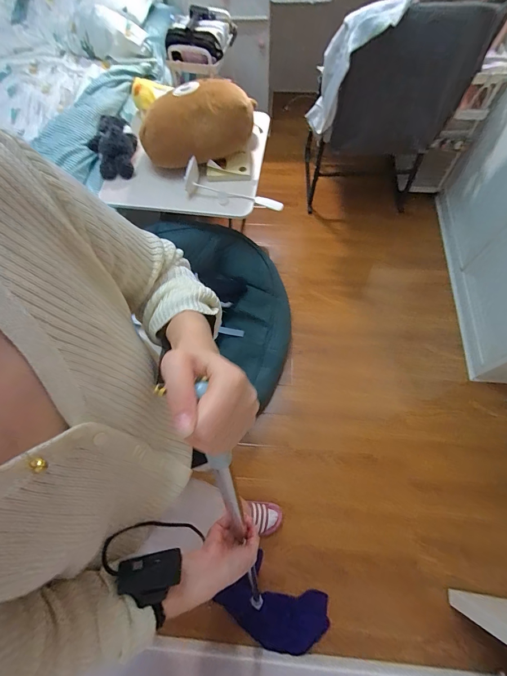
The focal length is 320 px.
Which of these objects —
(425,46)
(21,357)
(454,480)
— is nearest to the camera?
(21,357)

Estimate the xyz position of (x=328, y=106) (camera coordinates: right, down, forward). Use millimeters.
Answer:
(296, -912, 1254)

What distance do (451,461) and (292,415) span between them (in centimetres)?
66.0

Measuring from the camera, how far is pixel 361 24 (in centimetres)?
102.0

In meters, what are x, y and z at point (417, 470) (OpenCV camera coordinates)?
(0.652, 0.525, 1.266)

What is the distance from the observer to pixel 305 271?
1700 mm

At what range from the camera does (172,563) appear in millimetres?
384

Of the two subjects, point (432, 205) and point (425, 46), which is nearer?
point (425, 46)

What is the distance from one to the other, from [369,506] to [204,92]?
160.2cm

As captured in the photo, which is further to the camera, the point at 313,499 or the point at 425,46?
the point at 313,499

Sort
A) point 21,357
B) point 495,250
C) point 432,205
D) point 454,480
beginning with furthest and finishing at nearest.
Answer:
point 432,205
point 495,250
point 454,480
point 21,357

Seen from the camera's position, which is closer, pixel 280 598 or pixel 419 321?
pixel 280 598

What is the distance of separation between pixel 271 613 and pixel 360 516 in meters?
0.45

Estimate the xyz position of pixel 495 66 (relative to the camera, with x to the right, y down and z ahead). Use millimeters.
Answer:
(994, -1117, 1309)

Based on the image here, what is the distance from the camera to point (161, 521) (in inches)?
17.90

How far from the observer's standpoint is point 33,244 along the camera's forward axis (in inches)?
9.14

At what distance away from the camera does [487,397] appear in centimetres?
139.5

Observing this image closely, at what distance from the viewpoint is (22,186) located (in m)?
0.23

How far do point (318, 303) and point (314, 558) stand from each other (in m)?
1.07

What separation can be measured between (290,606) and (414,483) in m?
0.64

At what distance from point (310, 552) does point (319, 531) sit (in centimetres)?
8.0

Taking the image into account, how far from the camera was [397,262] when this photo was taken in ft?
5.71

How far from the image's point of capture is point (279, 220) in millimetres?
1836
